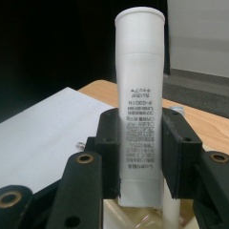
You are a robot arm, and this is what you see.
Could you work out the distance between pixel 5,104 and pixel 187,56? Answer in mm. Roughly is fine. Approx. 1332mm.
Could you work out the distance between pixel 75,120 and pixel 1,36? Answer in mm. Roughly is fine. Approx. 691mm.
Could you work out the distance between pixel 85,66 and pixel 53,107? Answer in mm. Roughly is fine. Approx. 875mm.
